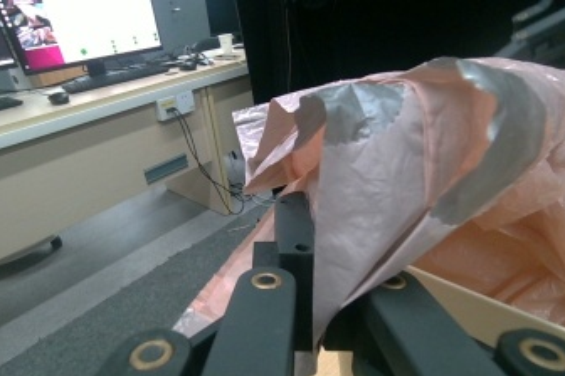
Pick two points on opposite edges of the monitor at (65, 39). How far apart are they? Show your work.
Actual size ~ 61.1 cm
Opposite edges: (10, 39), (160, 39)
Apparent size = 160 - 10 = 150 px
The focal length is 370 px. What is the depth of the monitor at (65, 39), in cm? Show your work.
Depth = focal length * actual size / apparent size = 370 * 61.1 / 150 = 150.7 cm
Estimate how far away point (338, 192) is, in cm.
7.8
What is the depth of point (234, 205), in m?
1.981
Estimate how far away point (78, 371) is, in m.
1.175
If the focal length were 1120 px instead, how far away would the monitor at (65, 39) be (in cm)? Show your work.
Depth = focal length * actual size / apparent size = 1120 * 61.1 / 150 = 456.2 cm
